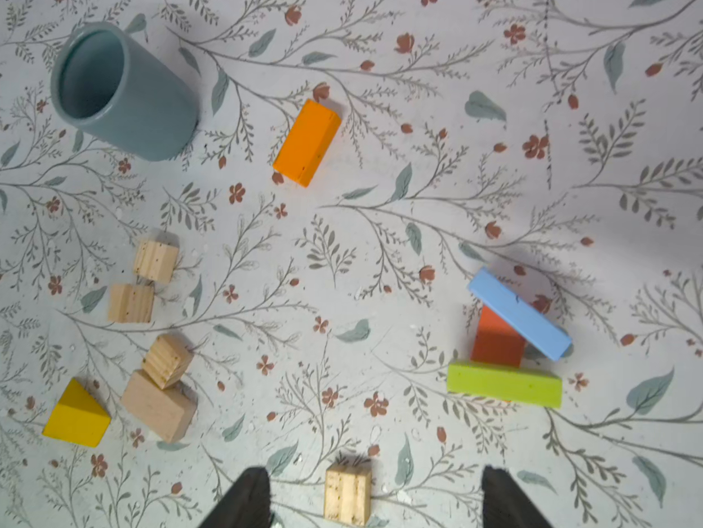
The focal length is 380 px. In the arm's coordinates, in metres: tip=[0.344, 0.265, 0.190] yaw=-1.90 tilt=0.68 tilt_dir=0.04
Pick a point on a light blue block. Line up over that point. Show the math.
Light blue block: pixel (497, 296)
Spot straight below the gripper: (443, 394)
Gap right in the image ≈ 0.037 m
Gap up in the image ≈ 0.057 m
Image right, in the arm's axes = (cos(yaw), sin(yaw)) = (cos(-1.90), sin(-1.90)) = (-0.323, -0.946)
Image up, in the arm's axes = (-sin(yaw), cos(yaw)) = (0.946, -0.323)
Move = gap right * image right + gap up * image up = 0.037 * (-0.323, -0.946) + 0.057 * (0.946, -0.323) = (0.042, -0.053) m
New position = tip + move = (0.344, 0.265) + (0.042, -0.053) = (0.386, 0.212) m
Length of the move = sqrt(0.042^2 + (-0.053)^2) = 0.068 m
Lined up before moving (within 0.02 m)? 0.068 >= 0.02, so no
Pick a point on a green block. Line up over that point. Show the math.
Green block: pixel (475, 378)
Spot straight below the gripper: (443, 394)
Gap right in the image ≈ 0.023 m
Gap up in the image ≈ 0.014 m
Image right, in the arm's axes = (cos(yaw), sin(yaw)) = (cos(-1.90), sin(-1.90)) = (-0.323, -0.946)
Image up, in the arm's axes = (-sin(yaw), cos(yaw)) = (0.946, -0.323)
Move = gap right * image right + gap up * image up = 0.023 * (-0.323, -0.946) + 0.014 * (0.946, -0.323) = (0.006, -0.026) m
New position = tip + move = (0.344, 0.265) + (0.006, -0.026) = (0.350, 0.239) m
Length of the move = sqrt(0.006^2 + (-0.026)^2) = 0.027 m
Lined up before moving (within 0.02 m)? 0.027 >= 0.02, so no
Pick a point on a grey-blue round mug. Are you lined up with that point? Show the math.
Grey-blue round mug: pixel (121, 96)
Spot straight below the gripper: (443, 394)
Gap right in the image ≈ -0.210 m
Gap up in the image ≈ 0.195 m
Image right, in the arm's axes = (cos(yaw), sin(yaw)) = (cos(-1.90), sin(-1.90)) = (-0.323, -0.946)
Image up, in the arm's axes = (-sin(yaw), cos(yaw)) = (0.946, -0.323)
Move = gap right * image right + gap up * image up = -0.210 * (-0.323, -0.946) + 0.195 * (0.946, -0.323) = (0.252, 0.136) m
New position = tip + move = (0.344, 0.265) + (0.252, 0.136) = (0.596, 0.401) m
Length of the move = sqrt(0.252^2 + 0.136^2) = 0.286 m
Lined up (within 0.02 m)? 0.286 >= 0.02, so no
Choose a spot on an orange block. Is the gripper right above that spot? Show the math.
Orange block: pixel (317, 122)
Spot straight below the gripper: (443, 394)
Gap right in the image ≈ -0.087 m
Gap up in the image ≈ 0.189 m
Image right, in the arm's axes = (cos(yaw), sin(yaw)) = (cos(-1.90), sin(-1.90)) = (-0.323, -0.946)
Image up, in the arm's axes = (-sin(yaw), cos(yaw)) = (0.946, -0.323)
Move = gap right * image right + gap up * image up = -0.087 * (-0.323, -0.946) + 0.189 * (0.946, -0.323) = (0.207, 0.021) m
New position = tip + move = (0.344, 0.265) + (0.207, 0.021) = (0.551, 0.286) m
Length of the move = sqrt(0.207^2 + 0.021^2) = 0.208 m
Lined up (within 0.02 m)? 0.208 >= 0.02, so no
